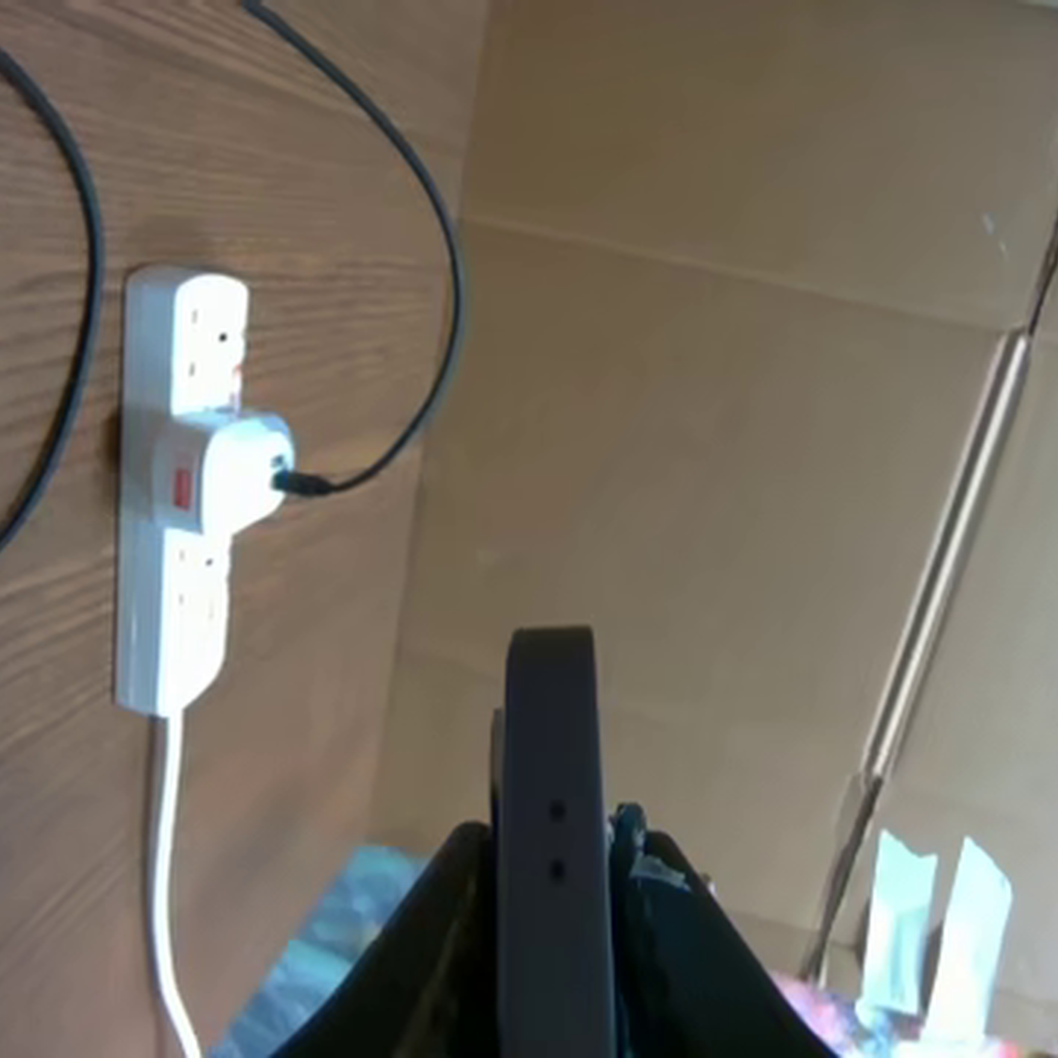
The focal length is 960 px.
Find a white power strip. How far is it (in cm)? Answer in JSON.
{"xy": [207, 451], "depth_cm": 38.5}
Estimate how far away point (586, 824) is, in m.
0.08
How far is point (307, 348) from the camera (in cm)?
55.7
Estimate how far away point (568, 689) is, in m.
0.08
